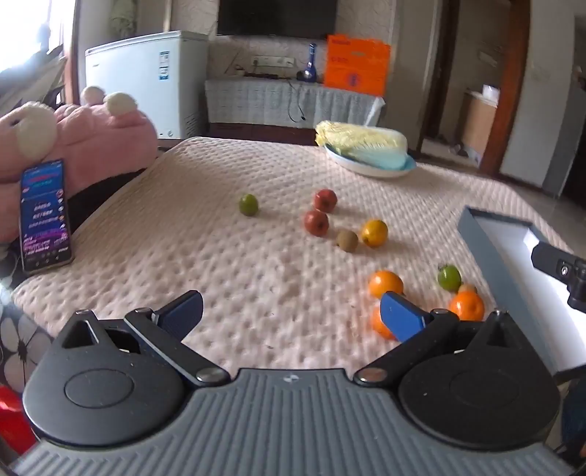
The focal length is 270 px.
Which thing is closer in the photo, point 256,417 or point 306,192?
point 256,417

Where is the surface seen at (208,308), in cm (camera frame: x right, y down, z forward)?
(-7.5, 7.1, 23.2)

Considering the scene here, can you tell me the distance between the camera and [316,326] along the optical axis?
22.1 centimetres

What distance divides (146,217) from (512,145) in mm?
3229

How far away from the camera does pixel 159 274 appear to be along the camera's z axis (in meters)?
0.264

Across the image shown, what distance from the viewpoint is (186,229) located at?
336mm

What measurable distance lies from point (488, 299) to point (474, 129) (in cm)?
325.2

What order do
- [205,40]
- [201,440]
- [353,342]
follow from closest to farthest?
1. [201,440]
2. [353,342]
3. [205,40]

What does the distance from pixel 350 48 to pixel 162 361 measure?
2441mm

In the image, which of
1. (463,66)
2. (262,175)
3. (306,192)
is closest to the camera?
(306,192)

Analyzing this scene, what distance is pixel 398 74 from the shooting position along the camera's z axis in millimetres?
2320

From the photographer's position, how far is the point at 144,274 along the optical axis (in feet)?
0.857

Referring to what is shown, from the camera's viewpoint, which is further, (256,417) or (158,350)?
(158,350)

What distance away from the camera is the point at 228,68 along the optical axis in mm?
2159

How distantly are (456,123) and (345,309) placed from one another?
370.0 centimetres

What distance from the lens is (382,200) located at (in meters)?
0.415

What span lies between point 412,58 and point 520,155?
158.1 cm

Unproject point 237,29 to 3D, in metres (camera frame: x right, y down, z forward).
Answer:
(-0.493, -1.786, 1.924)

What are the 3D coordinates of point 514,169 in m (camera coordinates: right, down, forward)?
(2.439, -0.659, 2.220)

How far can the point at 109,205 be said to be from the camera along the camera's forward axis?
0.382 meters

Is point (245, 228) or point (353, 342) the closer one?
point (353, 342)

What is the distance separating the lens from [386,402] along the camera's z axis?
1.95 inches

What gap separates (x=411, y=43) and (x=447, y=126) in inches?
49.67
